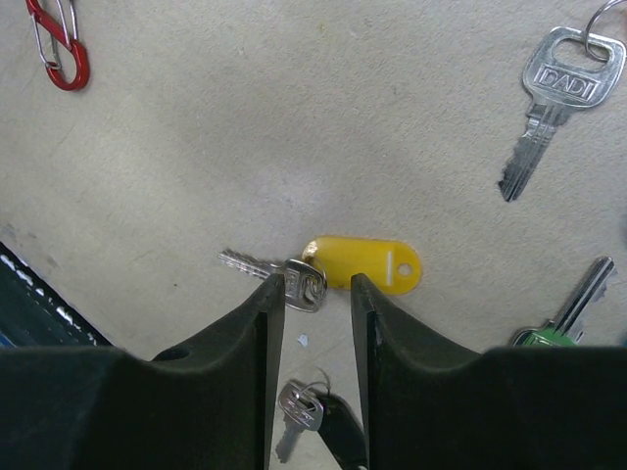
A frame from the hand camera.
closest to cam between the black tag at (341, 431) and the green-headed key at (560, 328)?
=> the green-headed key
